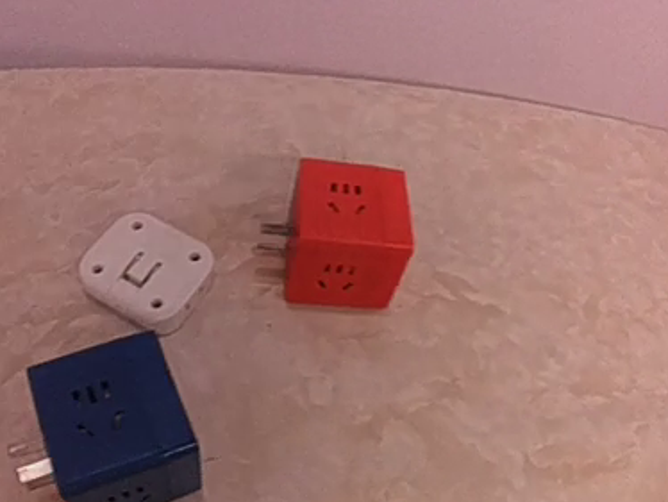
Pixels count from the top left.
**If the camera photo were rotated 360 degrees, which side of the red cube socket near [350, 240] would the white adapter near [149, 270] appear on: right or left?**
left

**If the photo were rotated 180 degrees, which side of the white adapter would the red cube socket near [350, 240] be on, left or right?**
left

